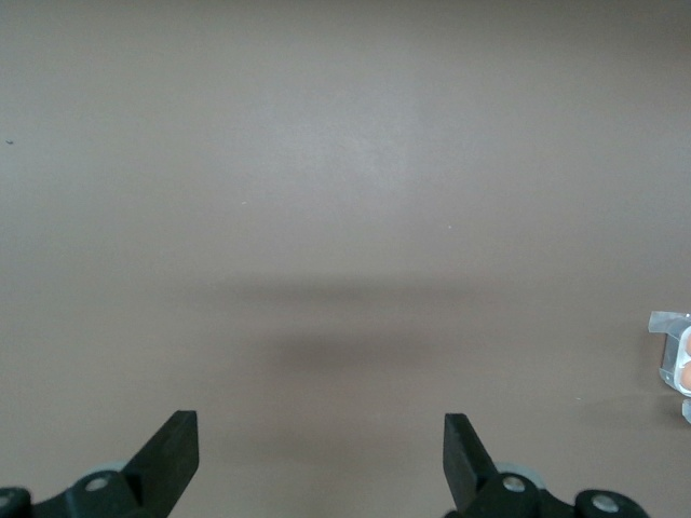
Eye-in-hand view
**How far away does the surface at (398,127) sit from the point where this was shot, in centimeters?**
I'd say 53.7 cm.

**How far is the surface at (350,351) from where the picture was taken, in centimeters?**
Somewhere near 58.2 cm.

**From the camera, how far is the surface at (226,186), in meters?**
Roughly 0.549 m.

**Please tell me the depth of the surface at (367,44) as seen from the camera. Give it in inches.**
20.5 in, roughly.

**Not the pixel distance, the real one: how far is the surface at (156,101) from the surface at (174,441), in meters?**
0.518 m

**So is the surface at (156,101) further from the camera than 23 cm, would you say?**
Yes.

